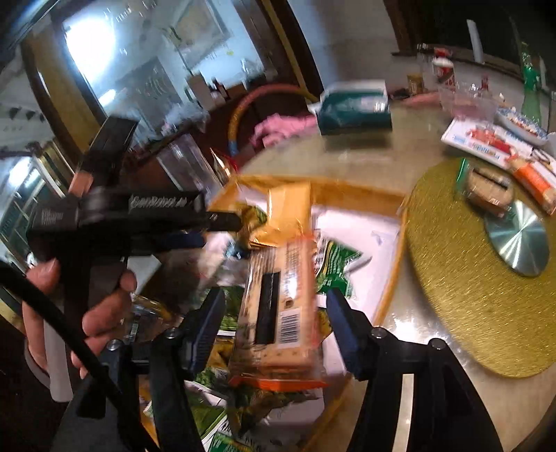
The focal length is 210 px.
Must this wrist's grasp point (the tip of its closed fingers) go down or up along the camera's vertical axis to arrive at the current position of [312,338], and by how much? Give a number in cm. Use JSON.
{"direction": "down", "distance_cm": 2.4}

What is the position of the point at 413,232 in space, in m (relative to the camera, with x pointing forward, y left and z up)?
(0.198, -0.150, 0.003)

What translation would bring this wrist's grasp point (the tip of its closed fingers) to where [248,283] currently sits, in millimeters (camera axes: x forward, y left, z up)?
(39, 23, -2)

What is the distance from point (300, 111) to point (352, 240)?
1.51 m

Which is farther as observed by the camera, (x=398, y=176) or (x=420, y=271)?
(x=398, y=176)

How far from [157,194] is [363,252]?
17.3 cm

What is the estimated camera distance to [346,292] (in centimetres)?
14.8

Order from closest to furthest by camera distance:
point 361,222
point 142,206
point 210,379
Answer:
point 142,206, point 210,379, point 361,222

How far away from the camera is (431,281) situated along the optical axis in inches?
6.23

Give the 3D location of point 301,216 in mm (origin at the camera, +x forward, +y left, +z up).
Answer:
(197, -24, 17)

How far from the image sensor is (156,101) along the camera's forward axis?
962 mm

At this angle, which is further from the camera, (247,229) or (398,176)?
(398,176)

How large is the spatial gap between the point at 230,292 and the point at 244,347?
65mm

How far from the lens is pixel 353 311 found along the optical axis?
0.294ft

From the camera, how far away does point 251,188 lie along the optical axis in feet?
0.96

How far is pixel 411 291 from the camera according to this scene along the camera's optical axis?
179 millimetres

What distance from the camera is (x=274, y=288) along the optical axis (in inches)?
5.99

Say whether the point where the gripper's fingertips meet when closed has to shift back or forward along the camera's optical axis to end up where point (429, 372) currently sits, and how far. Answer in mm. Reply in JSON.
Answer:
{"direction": "back", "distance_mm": 82}

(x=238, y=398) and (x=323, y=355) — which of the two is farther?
(x=323, y=355)

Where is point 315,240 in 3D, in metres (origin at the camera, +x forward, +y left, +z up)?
(0.192, -0.036, -0.004)

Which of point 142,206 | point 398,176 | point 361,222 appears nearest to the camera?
point 142,206

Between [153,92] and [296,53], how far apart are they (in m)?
1.08

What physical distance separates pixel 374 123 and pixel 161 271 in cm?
40.9

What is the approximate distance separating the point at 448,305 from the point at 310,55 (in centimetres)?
180.7

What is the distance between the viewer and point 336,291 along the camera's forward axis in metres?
0.11

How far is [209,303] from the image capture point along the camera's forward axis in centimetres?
9.6

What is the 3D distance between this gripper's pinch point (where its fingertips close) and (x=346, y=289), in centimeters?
5.6
